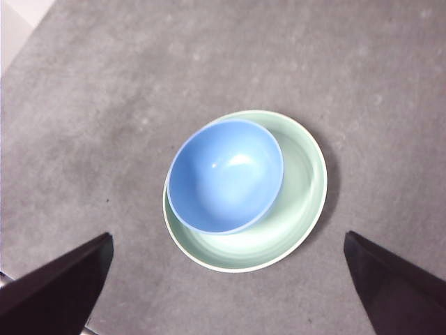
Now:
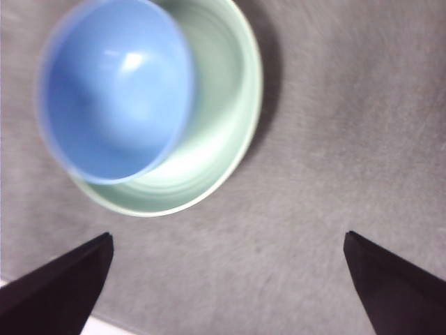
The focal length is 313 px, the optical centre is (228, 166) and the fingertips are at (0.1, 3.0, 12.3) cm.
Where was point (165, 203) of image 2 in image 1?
[237, 265]
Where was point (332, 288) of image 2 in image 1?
out of view
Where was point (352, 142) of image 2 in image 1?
[392, 241]
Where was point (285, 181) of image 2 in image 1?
[337, 265]
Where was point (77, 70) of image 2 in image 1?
[195, 160]
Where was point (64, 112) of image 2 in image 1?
[181, 184]
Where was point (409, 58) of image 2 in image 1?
[433, 190]
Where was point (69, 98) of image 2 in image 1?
[186, 177]
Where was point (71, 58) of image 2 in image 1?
[197, 151]
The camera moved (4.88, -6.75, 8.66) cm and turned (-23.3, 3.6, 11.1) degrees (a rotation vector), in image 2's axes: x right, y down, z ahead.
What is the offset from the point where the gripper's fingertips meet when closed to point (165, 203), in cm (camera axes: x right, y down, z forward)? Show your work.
In image 1: (237, 265)
Lens distortion: small
With the camera's turn undone = (237, 265) rotated by (23.3, -3.6, -11.1) degrees = (223, 134)
Disparity in y = 134 − 203 = -69 px
Pixels from centre = 134 − 166 = -32 px
Depth = (focal length × move down − pixels from centre × move ahead) ÷ disparity = (313 × (-6.75) − (-32) × 8.66) ÷ (-69) = (-2112.75 − (-277.12)) ÷ (-69) = -1835.63 ÷ (-69) = 26.6 cm
Right of the camera = (x − centre x) × depth ÷ focal length = (165 − 228) × 26.6 ÷ 313 = -5.4 cm
Down from the camera = (y − centre y) × depth ÷ focal length = (203 − 166) × 26.6 ÷ 313 = 3.1 cm
Offset = (right, down, depth) − fingertips = (-5.4, 3.1, 26.6) − (0.1, 3.0, 12.3) = (-5.5, 0.1, 14.3) cm
Between the fingers? no
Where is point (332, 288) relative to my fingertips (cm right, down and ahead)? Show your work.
In image 1: out of view, so can't triangulate
Estimated depth ≈ 23.8 cm
Right of the camera = (x − centre x) × depth ÷ focal length = (332 − 228) × 23.8 ÷ 313 = 7.9 cm
Down from the camera = (y − centre y) × depth ÷ focal length = (288 − 166) × 23.8 ÷ 313 = 9.3 cm
Offset = (right, down, depth) − fingertips = (7.9, 9.3, 23.8) − (0.1, 3.0, 12.3) = (7.8, 6.3, 11.5) cm
Between the fingers? no
